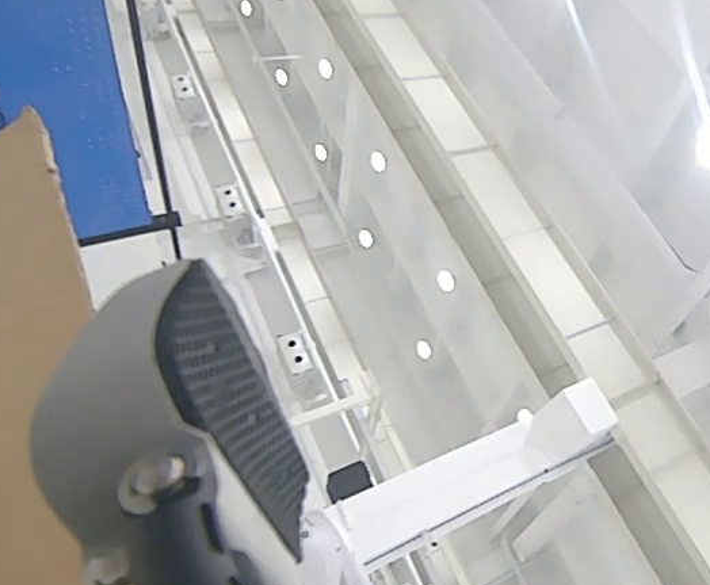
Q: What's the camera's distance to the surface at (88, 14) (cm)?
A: 243.7 cm
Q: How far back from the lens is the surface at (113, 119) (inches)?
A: 109.9 in
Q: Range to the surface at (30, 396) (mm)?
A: 269 mm
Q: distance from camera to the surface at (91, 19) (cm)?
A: 245.9 cm
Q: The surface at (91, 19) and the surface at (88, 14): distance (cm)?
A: 2.4 cm
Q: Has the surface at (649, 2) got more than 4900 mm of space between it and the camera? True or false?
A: false
